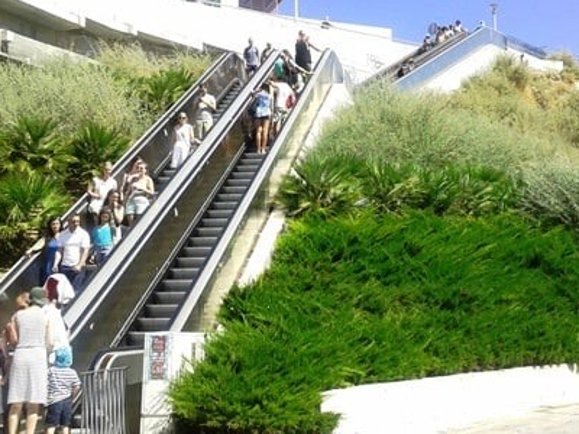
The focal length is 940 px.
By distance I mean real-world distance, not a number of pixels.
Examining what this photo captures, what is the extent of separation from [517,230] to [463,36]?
2972cm

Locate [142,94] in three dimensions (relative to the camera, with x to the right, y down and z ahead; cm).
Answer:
(-370, -309, 2405)

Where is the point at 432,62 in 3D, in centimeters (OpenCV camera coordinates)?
(596, -645, 3897)

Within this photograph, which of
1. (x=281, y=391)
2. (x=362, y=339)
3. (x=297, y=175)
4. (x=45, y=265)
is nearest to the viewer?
(x=281, y=391)

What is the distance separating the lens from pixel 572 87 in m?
51.5

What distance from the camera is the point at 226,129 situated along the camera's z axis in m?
17.7

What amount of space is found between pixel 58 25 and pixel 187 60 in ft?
13.2

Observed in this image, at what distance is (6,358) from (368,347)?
3895 millimetres

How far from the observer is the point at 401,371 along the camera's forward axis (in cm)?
1088

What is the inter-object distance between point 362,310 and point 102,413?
414 cm

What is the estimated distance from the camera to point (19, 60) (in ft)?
90.9

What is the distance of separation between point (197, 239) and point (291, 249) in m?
1.85

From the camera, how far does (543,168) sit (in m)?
18.0

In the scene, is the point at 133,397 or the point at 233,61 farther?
the point at 233,61

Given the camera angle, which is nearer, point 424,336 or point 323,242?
point 424,336

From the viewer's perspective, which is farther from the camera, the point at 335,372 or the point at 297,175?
the point at 297,175

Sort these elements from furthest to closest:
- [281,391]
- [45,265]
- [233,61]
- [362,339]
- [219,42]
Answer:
[219,42]
[233,61]
[45,265]
[362,339]
[281,391]

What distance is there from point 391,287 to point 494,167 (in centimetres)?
793

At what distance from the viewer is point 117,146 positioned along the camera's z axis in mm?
18681

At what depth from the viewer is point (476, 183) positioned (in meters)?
17.2

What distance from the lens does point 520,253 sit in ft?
49.8

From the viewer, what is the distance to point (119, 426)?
30.9 ft

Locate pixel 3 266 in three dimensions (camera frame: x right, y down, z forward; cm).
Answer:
(-459, 80, 1552)
